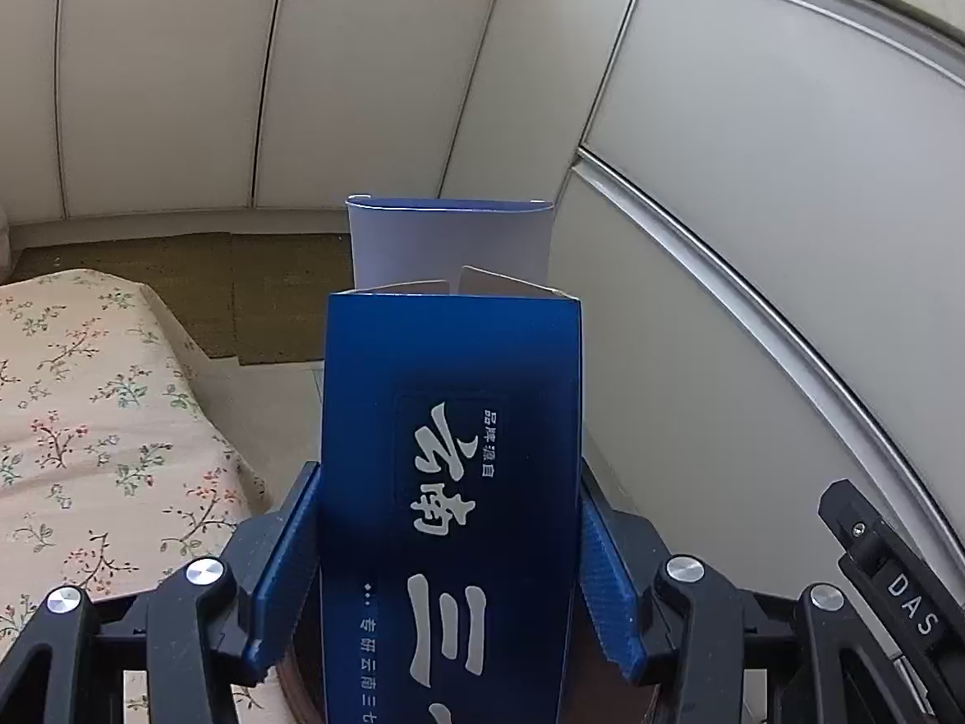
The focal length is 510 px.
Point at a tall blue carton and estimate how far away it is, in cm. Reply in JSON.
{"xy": [452, 399], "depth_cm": 10.3}
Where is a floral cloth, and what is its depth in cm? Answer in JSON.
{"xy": [37, 411], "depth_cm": 30.5}
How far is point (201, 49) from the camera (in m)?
0.690
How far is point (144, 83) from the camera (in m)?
0.684
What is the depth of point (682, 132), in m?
0.494
